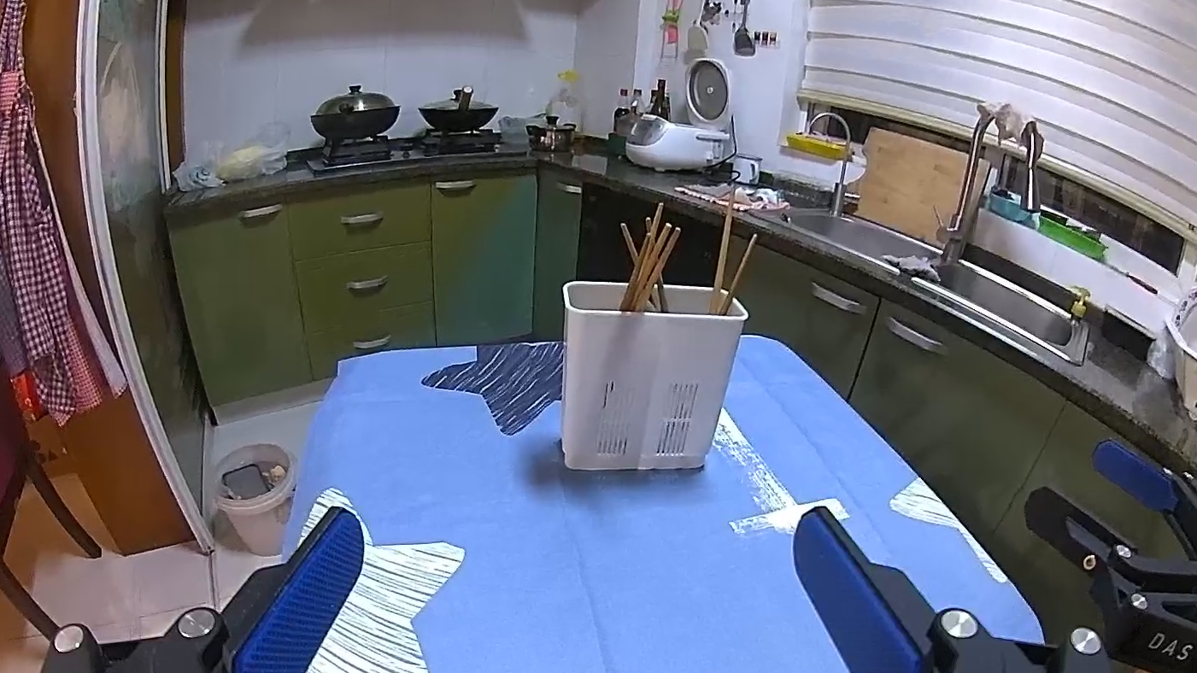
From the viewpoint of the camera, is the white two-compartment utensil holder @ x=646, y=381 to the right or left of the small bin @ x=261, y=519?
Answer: Right
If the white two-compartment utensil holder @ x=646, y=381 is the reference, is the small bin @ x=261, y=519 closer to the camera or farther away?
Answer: Farther
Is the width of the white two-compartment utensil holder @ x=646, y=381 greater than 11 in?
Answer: No
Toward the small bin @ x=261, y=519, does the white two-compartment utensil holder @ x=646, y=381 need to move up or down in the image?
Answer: Down
